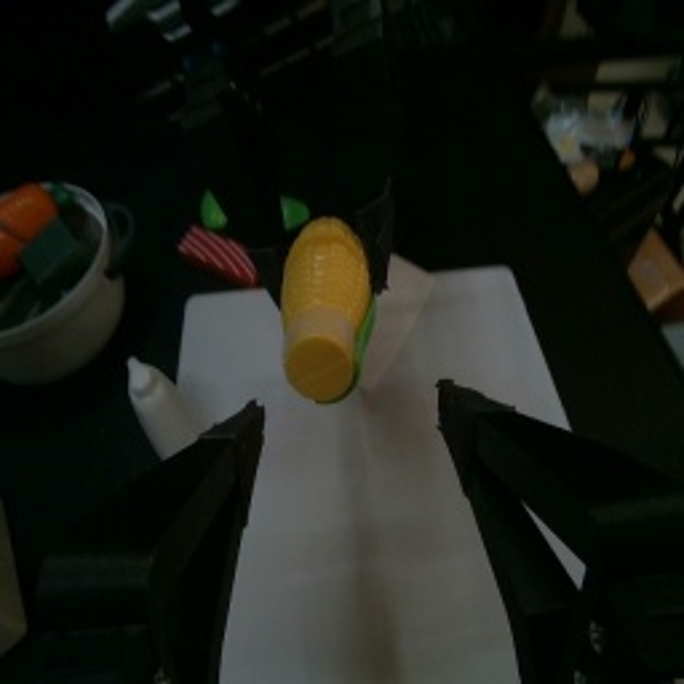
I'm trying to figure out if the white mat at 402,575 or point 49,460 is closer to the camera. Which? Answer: The white mat at 402,575 is nearer.
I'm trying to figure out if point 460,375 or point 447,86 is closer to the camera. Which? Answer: Point 460,375 is nearer.
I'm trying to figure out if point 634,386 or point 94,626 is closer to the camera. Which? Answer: Point 94,626 is nearer.
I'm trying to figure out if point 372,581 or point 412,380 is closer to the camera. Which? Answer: Point 372,581 is nearer.
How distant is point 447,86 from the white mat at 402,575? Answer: About 42.7 cm apart.
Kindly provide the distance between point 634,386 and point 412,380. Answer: It comes to 16.3 cm.
